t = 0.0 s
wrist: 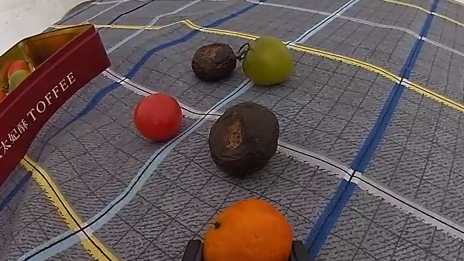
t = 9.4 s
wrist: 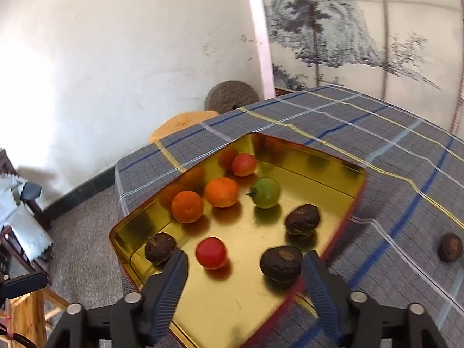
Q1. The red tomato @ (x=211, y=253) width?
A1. 2.9 cm

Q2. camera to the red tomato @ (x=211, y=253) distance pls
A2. 19.1 cm

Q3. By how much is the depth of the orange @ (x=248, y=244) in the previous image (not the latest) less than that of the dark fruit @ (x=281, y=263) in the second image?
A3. 6.8 cm

